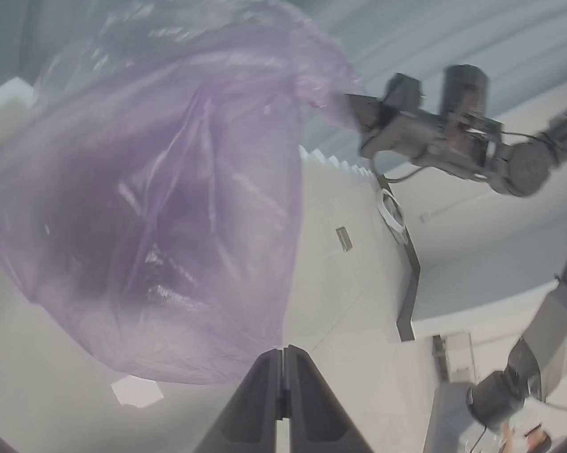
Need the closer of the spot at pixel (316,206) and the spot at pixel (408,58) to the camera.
the spot at pixel (408,58)
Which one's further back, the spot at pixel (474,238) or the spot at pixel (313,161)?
the spot at pixel (474,238)
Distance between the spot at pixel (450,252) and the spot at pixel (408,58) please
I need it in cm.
195.5 centimeters
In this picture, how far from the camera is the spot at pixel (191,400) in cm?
33.0 centimeters
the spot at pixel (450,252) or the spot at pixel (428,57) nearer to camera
the spot at pixel (428,57)
